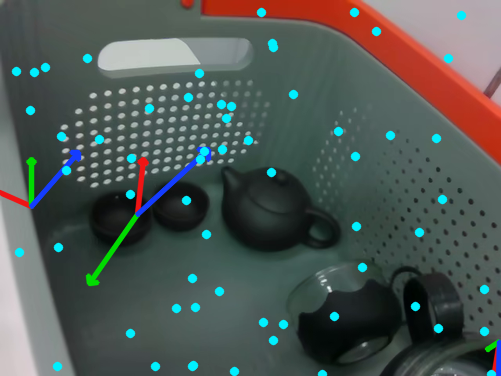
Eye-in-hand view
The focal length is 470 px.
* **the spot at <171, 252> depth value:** 39 cm
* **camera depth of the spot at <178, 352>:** 33 cm
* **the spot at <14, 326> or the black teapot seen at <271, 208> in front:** the spot at <14, 326>
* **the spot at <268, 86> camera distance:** 39 cm
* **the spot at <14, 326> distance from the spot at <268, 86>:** 28 cm
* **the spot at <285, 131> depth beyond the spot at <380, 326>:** 10 cm
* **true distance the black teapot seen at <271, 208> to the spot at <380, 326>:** 13 cm
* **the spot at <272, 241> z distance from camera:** 39 cm
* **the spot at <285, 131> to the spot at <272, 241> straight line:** 10 cm
